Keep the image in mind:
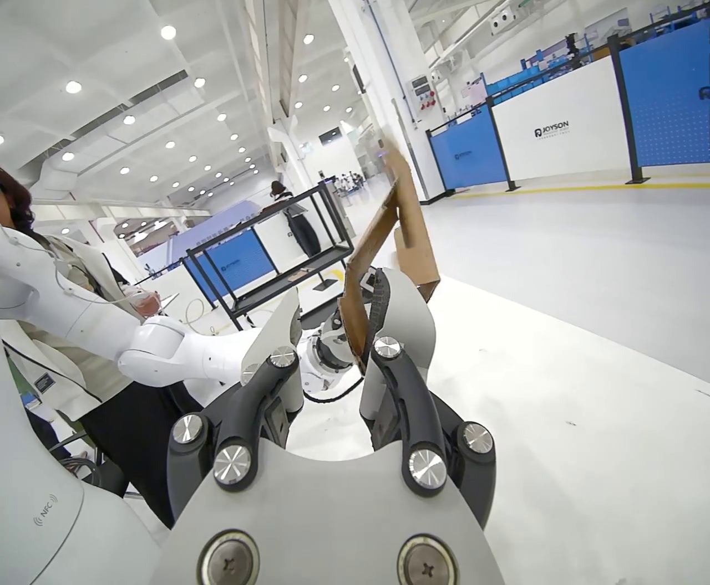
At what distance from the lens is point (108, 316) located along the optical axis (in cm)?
45.9

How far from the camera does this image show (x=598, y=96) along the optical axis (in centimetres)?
200.2

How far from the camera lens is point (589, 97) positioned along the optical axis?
2.066 m

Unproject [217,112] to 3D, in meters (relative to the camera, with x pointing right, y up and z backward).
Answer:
(-2.439, 3.397, -5.088)

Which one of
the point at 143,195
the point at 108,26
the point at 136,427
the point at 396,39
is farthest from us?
the point at 143,195

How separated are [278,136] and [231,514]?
6.366m

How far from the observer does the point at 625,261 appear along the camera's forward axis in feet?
4.276

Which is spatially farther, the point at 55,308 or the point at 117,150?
the point at 117,150

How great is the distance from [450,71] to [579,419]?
6.063m

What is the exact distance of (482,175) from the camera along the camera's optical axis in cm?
354.2

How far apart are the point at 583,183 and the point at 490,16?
11.208 feet

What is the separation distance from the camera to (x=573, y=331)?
0.400 metres

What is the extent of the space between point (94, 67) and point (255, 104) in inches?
108.04

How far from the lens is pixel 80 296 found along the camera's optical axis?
0.442m

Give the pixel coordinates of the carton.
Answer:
(418,260)

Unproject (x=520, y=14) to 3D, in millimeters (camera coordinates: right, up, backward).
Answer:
(2588, 3931, -3385)

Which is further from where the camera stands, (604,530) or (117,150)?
(117,150)

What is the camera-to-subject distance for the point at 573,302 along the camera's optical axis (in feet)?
4.140
